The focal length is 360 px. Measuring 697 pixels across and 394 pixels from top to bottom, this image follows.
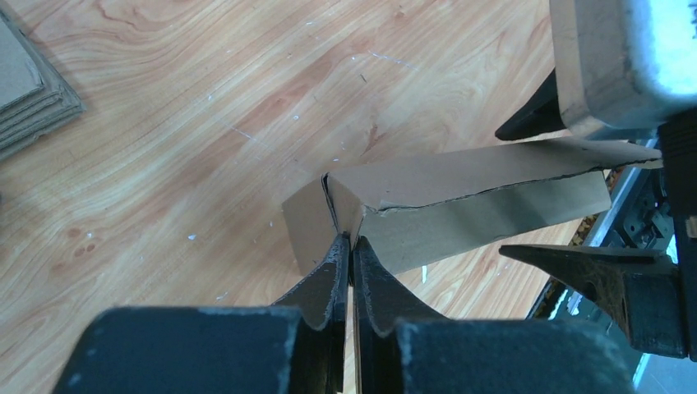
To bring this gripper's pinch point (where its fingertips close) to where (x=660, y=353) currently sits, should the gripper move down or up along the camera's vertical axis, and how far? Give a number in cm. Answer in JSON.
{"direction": "down", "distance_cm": 2.5}

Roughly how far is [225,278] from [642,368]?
40.4 centimetres

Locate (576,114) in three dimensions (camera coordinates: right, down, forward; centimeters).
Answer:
(4.4, -1.7, 6.9)

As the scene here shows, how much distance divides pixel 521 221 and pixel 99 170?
0.761 feet

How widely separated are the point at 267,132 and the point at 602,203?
0.214 m

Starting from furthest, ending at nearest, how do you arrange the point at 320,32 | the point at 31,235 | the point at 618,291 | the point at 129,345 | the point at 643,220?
the point at 643,220 > the point at 320,32 > the point at 31,235 > the point at 618,291 > the point at 129,345

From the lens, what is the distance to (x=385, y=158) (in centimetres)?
27.0

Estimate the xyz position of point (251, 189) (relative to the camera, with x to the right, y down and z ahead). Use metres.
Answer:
(-0.067, -0.007, 0.228)

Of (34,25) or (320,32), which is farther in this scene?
(320,32)

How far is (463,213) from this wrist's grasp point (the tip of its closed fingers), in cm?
6.0

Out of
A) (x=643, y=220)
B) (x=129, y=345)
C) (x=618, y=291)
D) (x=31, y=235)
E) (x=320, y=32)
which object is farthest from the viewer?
(x=643, y=220)

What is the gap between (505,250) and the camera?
0.205 m

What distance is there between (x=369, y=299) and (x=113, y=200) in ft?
0.600

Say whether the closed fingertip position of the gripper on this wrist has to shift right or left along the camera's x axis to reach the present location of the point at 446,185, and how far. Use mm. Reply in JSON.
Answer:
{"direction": "right", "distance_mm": 35}

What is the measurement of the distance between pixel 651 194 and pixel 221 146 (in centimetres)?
44.1

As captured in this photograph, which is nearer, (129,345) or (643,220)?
(129,345)

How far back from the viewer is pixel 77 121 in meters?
0.196

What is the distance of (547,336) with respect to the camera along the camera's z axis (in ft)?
0.107

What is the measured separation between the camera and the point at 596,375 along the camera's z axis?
0.101 feet

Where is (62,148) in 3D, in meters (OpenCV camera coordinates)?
(-0.160, -0.028, 0.192)

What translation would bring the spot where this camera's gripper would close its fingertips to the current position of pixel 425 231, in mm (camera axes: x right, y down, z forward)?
(34, -3, 14)

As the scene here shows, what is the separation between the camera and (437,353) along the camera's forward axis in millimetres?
32

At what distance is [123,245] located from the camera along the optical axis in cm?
19.7

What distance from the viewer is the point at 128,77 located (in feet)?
0.686

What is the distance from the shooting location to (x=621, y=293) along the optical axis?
0.110 meters

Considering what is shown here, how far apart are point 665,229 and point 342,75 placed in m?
0.389

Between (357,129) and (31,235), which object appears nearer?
(31,235)
